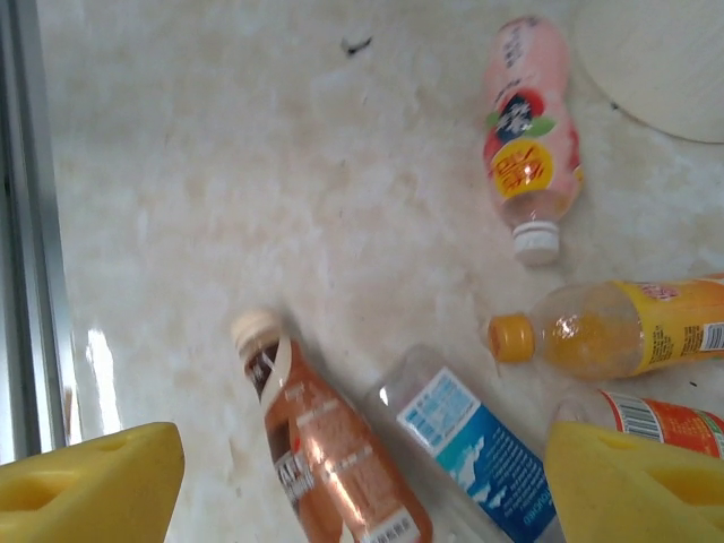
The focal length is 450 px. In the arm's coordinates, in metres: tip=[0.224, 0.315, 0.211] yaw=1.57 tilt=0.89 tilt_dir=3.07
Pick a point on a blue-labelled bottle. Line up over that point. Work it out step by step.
Blue-labelled bottle: at (475, 454)
Spot straight below the gripper: (338, 467)
Gap right in the image ≈ 0.071 m
Gap up in the image ≈ 0.006 m
Image right, in the arm's axes = (cos(yaw), sin(yaw)) = (cos(1.57), sin(1.57)) = (0.001, 1.000)
Image up, in the arm's axes = (-sin(yaw), cos(yaw)) = (-1.000, 0.001)
Move = gap right * image right + gap up * image up = 0.071 * (0.001, 1.000) + 0.006 * (-1.000, 0.001) = (-0.006, 0.071) m
New position = tip + move = (0.224, 0.315) + (-0.006, 0.071) = (0.218, 0.386) m
Distance to move = sqrt((-0.006)^2 + 0.071^2) = 0.071 m
Lined up before moving (within 0.02 m)? 0.071 >= 0.02, so no
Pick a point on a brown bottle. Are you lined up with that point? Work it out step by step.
Brown bottle: at (329, 454)
Spot straight below the gripper: (338, 467)
Gap right in the image ≈ -0.004 m
Gap up in the image ≈ 0.006 m
Image right, in the arm's axes = (cos(yaw), sin(yaw)) = (cos(1.57), sin(1.57)) = (0.001, 1.000)
Image up, in the arm's axes = (-sin(yaw), cos(yaw)) = (-1.000, 0.001)
Move = gap right * image right + gap up * image up = -0.004 * (0.001, 1.000) + 0.006 * (-1.000, 0.001) = (-0.006, -0.004) m
New position = tip + move = (0.224, 0.315) + (-0.006, -0.004) = (0.218, 0.311) m
Distance to move = sqrt((-0.006)^2 + (-0.004)^2) = 0.007 m
Lined up (within 0.02 m)? 0.007 < 0.02, so yes
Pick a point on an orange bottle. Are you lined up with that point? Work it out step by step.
Orange bottle: at (611, 333)
Spot straight below the gripper: (338, 467)
Gap right in the image ≈ 0.163 m
Gap up in the image ≈ 0.073 m
Image right, in the arm's axes = (cos(yaw), sin(yaw)) = (cos(1.57), sin(1.57)) = (0.001, 1.000)
Image up, in the arm's axes = (-sin(yaw), cos(yaw)) = (-1.000, 0.001)
Move = gap right * image right + gap up * image up = 0.163 * (0.001, 1.000) + 0.073 * (-1.000, 0.001) = (-0.073, 0.163) m
New position = tip + move = (0.224, 0.315) + (-0.073, 0.163) = (0.151, 0.478) m
Distance to move = sqrt((-0.073)^2 + 0.163^2) = 0.179 m
Lined up (within 0.02 m)? 0.179 >= 0.02, so no
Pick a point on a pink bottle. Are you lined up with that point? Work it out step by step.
Pink bottle: at (526, 136)
Spot straight below the gripper: (338, 467)
Gap right in the image ≈ 0.129 m
Gap up in the image ≈ 0.213 m
Image right, in the arm's axes = (cos(yaw), sin(yaw)) = (cos(1.57), sin(1.57)) = (0.001, 1.000)
Image up, in the arm's axes = (-sin(yaw), cos(yaw)) = (-1.000, 0.001)
Move = gap right * image right + gap up * image up = 0.129 * (0.001, 1.000) + 0.213 * (-1.000, 0.001) = (-0.213, 0.129) m
New position = tip + move = (0.224, 0.315) + (-0.213, 0.129) = (0.011, 0.444) m
Distance to move = sqrt((-0.213)^2 + 0.129^2) = 0.249 m
Lined up (within 0.02 m)? 0.249 >= 0.02, so no
